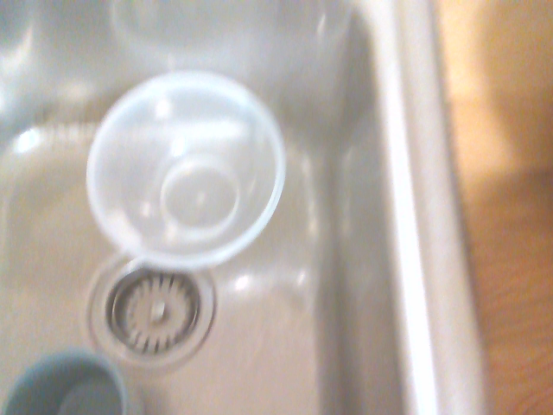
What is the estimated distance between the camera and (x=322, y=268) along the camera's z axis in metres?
0.462

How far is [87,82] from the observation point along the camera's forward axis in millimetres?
480

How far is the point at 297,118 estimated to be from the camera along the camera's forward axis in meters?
0.467

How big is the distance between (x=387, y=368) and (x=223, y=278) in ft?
0.690

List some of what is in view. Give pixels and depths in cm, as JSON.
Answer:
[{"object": "drain", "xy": [155, 312], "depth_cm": 46.6}]

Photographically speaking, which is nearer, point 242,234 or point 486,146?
point 486,146

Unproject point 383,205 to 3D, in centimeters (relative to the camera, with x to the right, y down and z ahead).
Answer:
(6.0, 0.2, 29.7)

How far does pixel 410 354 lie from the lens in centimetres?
26.9

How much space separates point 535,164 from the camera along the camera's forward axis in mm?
306

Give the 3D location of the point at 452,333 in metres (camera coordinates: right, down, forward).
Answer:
(0.090, 0.067, 0.272)

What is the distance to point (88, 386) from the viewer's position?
1.438 ft

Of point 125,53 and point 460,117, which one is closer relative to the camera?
point 460,117

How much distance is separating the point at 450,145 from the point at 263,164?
0.587 feet

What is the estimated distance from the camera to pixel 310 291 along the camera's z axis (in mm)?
462

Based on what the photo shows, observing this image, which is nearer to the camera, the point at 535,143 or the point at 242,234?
the point at 535,143

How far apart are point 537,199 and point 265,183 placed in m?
0.209

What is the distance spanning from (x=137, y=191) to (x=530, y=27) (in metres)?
0.327

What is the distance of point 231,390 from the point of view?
44.1cm
